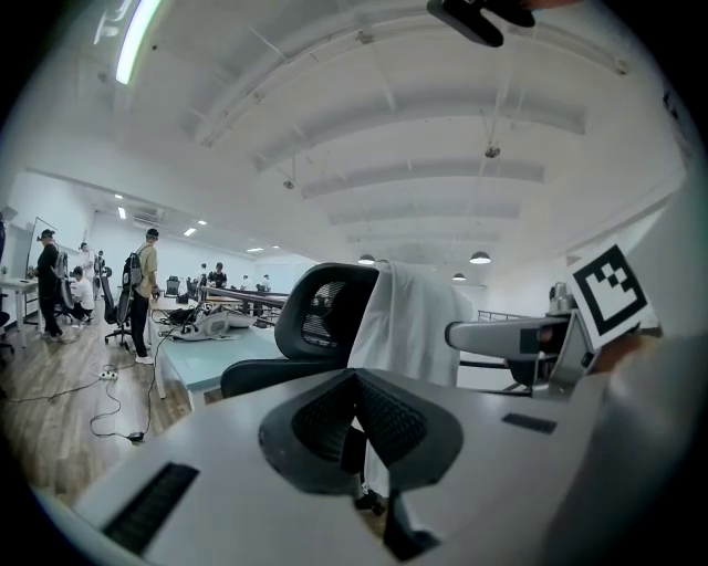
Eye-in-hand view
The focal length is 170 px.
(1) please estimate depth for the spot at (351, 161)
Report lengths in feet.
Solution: 9.4
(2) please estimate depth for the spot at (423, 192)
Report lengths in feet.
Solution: 11.3
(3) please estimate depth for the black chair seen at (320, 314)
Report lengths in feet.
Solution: 0.9
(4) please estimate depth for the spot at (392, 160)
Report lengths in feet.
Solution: 9.0
